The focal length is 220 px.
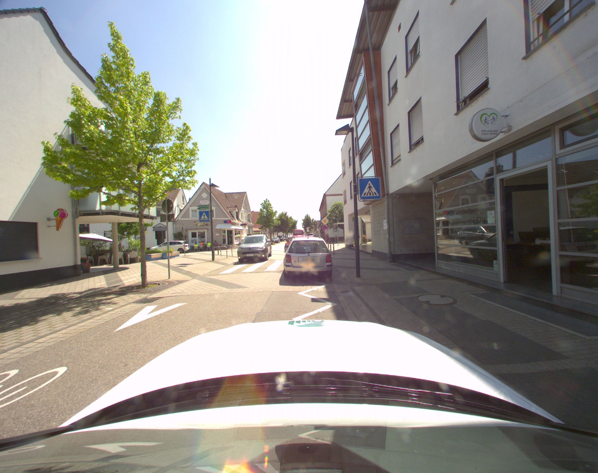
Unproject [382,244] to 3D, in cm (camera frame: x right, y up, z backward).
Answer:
(418, -47, -1175)

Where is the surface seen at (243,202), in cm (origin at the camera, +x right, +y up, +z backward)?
(-1033, 553, -3894)

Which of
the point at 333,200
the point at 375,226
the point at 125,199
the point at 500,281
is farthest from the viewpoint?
the point at 333,200

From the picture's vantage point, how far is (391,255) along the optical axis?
10.5 m

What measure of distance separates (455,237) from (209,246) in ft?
91.7

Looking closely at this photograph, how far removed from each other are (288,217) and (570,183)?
218ft

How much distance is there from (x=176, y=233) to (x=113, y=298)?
26699 millimetres

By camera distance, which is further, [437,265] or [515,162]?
[437,265]

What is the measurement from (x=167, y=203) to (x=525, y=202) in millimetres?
39355

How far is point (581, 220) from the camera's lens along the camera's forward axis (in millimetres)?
3602

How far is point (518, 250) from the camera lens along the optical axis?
7.09 meters

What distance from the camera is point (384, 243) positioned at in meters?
11.5

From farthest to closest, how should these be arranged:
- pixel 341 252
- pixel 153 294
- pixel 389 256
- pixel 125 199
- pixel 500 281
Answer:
pixel 341 252 → pixel 389 256 → pixel 125 199 → pixel 153 294 → pixel 500 281

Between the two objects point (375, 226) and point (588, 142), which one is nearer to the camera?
point (588, 142)

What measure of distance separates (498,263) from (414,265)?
2.60 meters

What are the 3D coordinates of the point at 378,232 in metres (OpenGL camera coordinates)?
(4.17, 0.13, -12.37)

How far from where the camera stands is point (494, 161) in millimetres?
5251

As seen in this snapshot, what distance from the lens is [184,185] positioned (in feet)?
31.0

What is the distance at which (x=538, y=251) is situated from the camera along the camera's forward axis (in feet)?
25.5

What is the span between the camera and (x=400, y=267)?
8.63 meters

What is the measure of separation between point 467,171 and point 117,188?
1172cm

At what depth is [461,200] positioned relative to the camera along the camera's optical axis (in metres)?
6.42

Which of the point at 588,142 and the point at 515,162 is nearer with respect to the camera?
the point at 588,142
